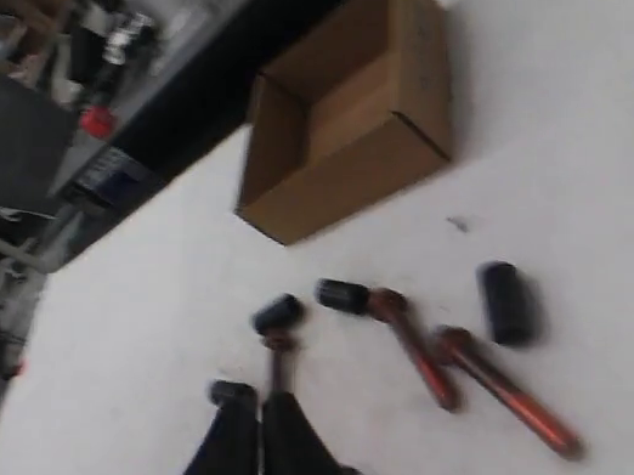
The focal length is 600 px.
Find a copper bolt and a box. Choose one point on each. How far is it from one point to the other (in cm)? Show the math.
Copper bolt: pixel (457, 350), depth ≈ 27.4 cm
Box: pixel (351, 106), depth ≈ 47.3 cm
Offset across the image ≈ 16.4 cm
Depth offset = 47.3 − 27.4 = 19.9 cm
Distance = √(offset across the image² + depth offset²) = √(16.4² + 19.9²) = 25.8 cm
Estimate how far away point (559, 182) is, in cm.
28.1
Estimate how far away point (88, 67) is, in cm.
102.0
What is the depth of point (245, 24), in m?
0.654
